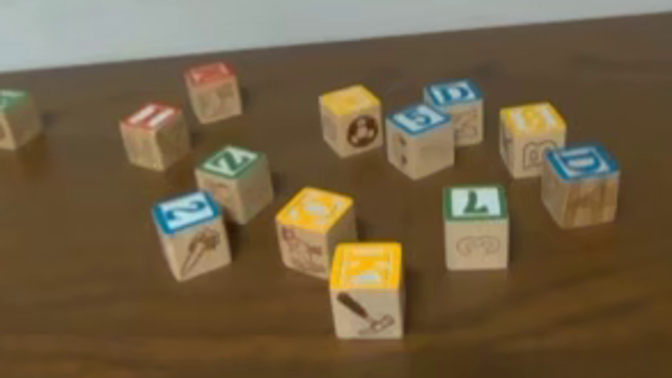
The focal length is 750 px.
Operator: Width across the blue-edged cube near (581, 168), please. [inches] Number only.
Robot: 1.5
